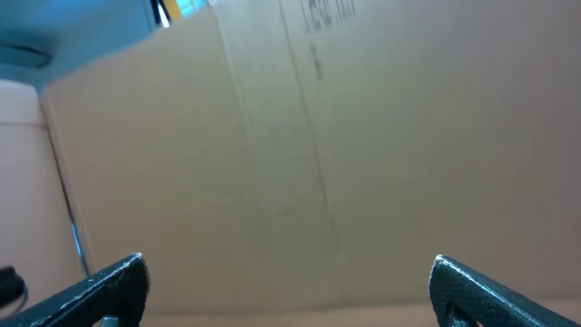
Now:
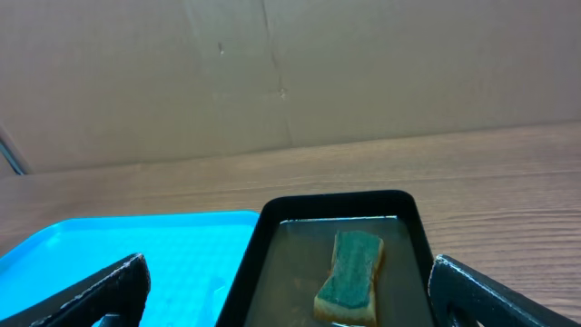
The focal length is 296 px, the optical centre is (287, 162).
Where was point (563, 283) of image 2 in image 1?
out of view
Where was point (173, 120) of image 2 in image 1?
[240, 276]
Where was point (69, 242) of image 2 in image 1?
out of view
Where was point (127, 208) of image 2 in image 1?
out of view
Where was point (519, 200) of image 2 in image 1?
out of view
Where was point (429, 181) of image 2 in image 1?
out of view
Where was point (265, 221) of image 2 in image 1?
out of view
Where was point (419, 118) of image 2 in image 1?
hidden
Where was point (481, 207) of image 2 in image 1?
out of view
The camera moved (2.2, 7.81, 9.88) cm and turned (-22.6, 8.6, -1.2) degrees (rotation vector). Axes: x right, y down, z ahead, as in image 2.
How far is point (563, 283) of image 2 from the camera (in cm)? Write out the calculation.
Same point in image 1: out of view, so can't triangulate
Estimated depth ≈ 25.8 cm
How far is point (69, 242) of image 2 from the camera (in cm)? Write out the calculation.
Same point in image 1: out of view, so can't triangulate
Estimated depth ≈ 47.5 cm
